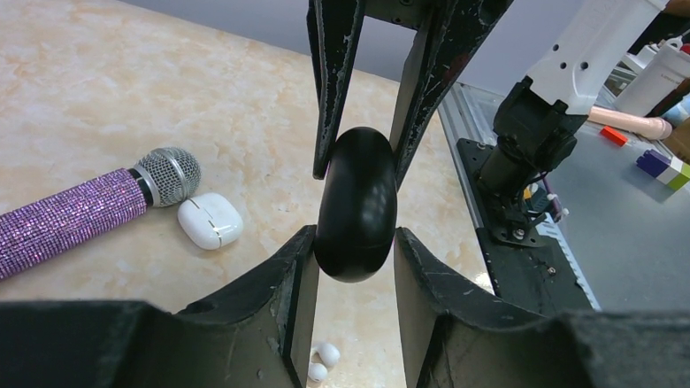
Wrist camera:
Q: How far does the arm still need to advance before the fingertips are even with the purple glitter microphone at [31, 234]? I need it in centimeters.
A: The forward distance from the fingertips along the approach axis to the purple glitter microphone is 5.7 centimetres.
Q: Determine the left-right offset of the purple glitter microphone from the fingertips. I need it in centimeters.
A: Compared with the fingertips, the purple glitter microphone sits off to the side by 21.6 centimetres to the left.
